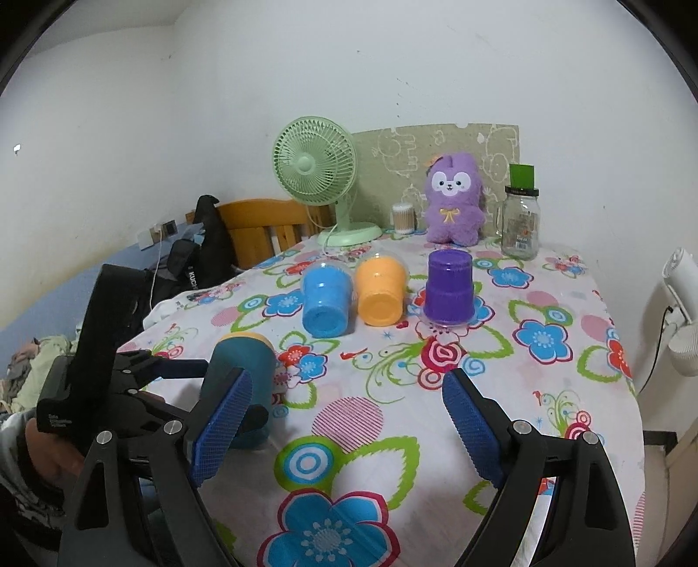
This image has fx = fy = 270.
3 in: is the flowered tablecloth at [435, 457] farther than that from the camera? Yes
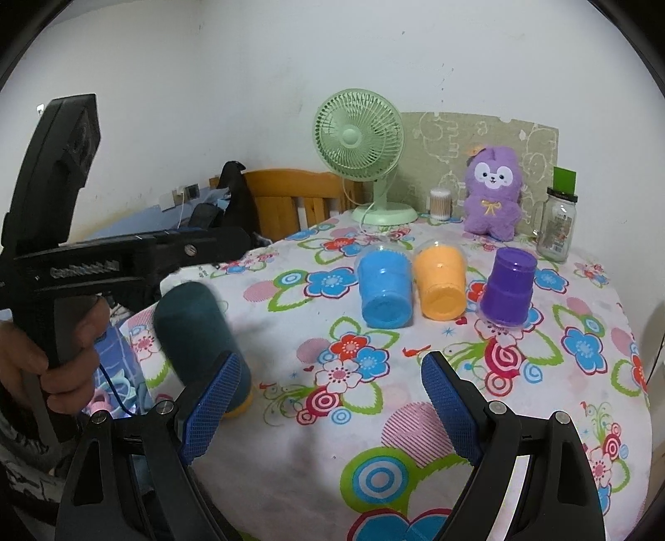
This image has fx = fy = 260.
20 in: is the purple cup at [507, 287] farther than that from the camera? No
